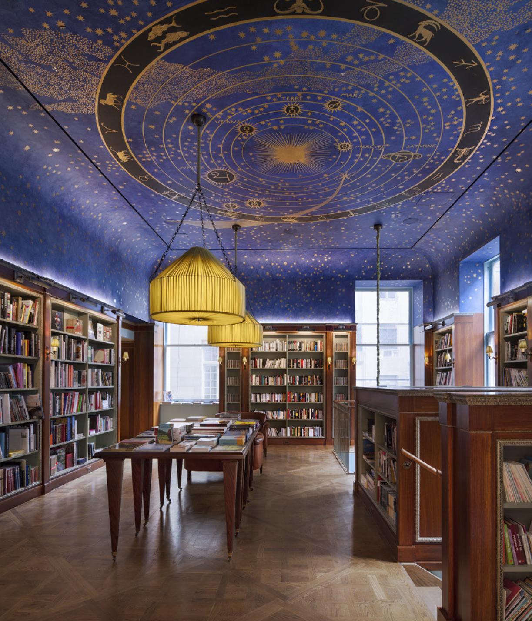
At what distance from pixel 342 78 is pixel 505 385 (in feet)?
16.7

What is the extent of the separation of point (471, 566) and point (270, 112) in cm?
439

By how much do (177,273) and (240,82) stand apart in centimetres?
197

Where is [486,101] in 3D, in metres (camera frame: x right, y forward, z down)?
(2.14, 4.74, -2.03)

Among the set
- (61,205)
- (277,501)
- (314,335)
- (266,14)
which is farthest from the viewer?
(314,335)

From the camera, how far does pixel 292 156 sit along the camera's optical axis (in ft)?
19.5

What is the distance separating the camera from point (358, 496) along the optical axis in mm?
6084

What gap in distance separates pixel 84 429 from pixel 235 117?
17.8ft

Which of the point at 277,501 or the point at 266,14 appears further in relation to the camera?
the point at 277,501

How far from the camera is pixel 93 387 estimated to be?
8.28 m

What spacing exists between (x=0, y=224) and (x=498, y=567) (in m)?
5.78

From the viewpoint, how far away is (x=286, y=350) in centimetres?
1147

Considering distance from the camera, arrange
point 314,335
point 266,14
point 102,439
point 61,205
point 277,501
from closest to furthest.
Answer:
point 266,14, point 277,501, point 61,205, point 102,439, point 314,335

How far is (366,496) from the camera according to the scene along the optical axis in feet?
18.8

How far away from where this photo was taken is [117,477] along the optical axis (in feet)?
13.9

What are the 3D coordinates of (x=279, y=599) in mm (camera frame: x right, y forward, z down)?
(92, 3349, 2022)

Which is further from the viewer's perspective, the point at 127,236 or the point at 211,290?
the point at 127,236

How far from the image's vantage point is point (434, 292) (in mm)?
11152

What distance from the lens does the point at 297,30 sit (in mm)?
3900

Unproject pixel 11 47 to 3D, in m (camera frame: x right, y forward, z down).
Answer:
(-2.07, 4.08, -2.14)

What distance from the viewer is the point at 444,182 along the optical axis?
679cm

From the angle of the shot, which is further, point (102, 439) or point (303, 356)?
point (303, 356)

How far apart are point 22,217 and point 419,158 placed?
4.95m
